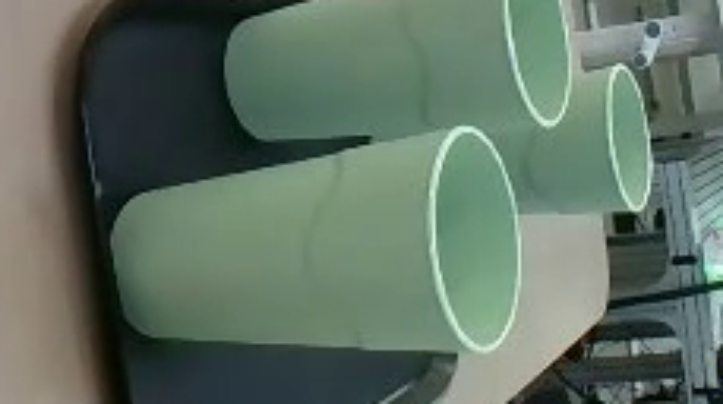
- the cup at pixel [377, 247] depth (from camera): 40cm.
- the cup at pixel [377, 247] len: 17cm.
- width of the cup at pixel [377, 247] in scene: 7cm.
